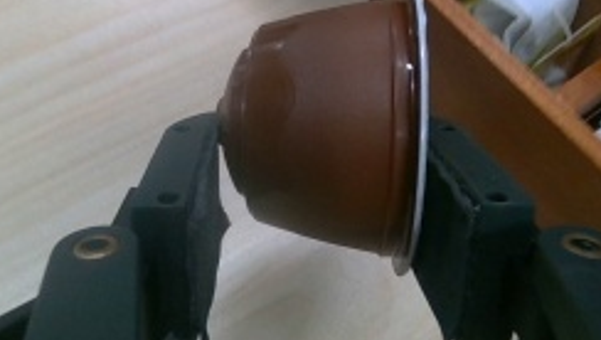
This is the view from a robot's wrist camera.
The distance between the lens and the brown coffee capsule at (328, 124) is 8.6 centimeters.
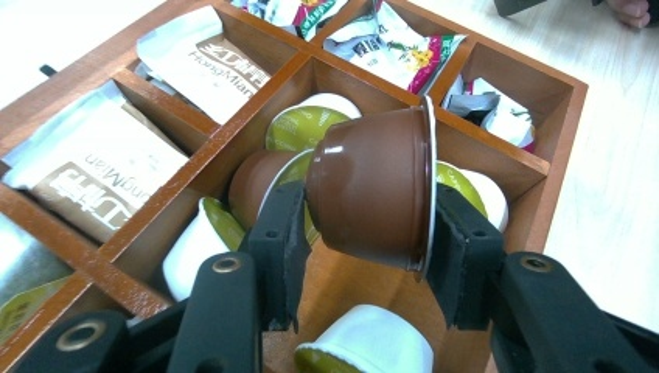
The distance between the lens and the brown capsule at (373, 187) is 8.4 centimeters.
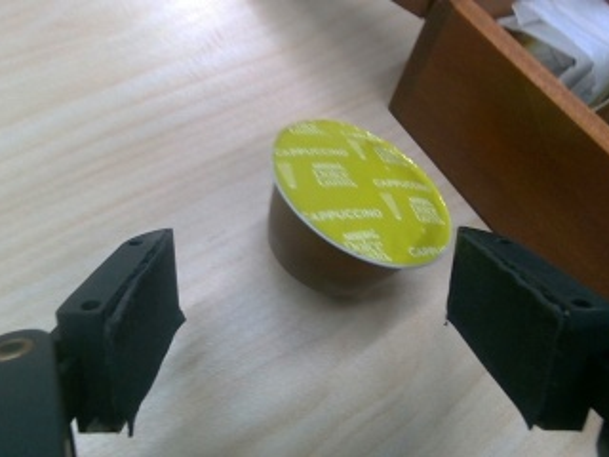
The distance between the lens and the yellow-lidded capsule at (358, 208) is 11.3 centimeters.
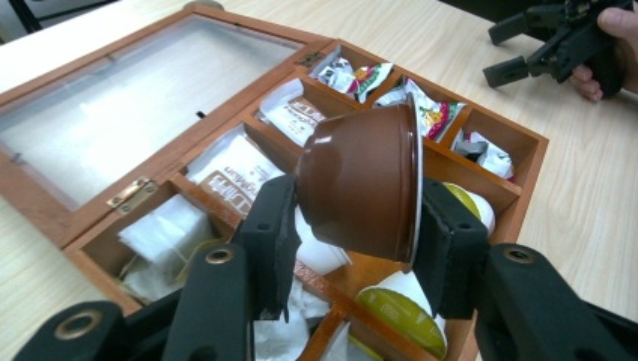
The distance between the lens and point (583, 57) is 31.7 centimeters.
